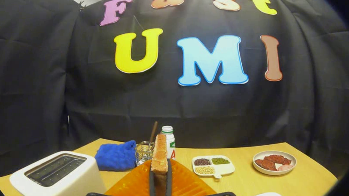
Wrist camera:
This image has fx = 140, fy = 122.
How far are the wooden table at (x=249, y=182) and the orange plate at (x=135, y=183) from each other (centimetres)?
46.3 cm
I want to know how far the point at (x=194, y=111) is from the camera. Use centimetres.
70.6 cm
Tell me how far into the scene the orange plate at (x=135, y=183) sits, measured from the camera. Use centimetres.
8.6 cm
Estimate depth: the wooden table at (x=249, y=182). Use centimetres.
35.0 cm
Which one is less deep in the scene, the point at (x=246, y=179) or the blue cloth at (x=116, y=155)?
The point at (x=246, y=179)
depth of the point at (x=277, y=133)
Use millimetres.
648 mm
